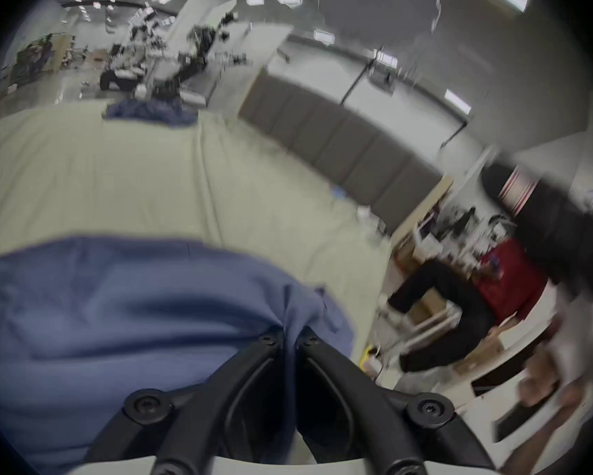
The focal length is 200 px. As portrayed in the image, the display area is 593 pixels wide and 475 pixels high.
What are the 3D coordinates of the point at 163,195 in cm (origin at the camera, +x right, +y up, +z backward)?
(-20.7, 6.7, -25.7)

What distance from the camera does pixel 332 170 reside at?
2.804 feet

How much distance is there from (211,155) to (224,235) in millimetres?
303

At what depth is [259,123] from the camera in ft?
3.203

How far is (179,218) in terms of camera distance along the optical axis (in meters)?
0.245

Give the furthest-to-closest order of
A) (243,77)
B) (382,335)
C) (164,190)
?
1. (243,77)
2. (382,335)
3. (164,190)

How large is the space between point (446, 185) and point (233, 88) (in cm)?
305.4

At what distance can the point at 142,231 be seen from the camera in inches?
7.62

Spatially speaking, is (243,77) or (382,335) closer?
(382,335)

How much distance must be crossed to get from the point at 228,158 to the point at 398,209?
68.3 centimetres

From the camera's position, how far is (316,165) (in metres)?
0.886

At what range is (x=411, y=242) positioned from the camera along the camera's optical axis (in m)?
2.085

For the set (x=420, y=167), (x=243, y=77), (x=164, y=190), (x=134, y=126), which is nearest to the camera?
(x=164, y=190)

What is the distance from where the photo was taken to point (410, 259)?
6.715 feet

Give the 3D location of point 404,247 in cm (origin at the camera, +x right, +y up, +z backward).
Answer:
(132.7, -11.0, -219.2)

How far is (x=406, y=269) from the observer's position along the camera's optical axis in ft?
6.847

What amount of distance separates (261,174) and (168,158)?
9.89 inches

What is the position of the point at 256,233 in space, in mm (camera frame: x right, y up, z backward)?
(-66, 7, -319)

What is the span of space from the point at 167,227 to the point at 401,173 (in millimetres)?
821

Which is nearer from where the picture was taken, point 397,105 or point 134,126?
point 134,126

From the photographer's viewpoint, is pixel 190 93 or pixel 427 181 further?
pixel 190 93

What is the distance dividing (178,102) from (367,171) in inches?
32.01

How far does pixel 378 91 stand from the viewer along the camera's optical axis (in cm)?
530.5
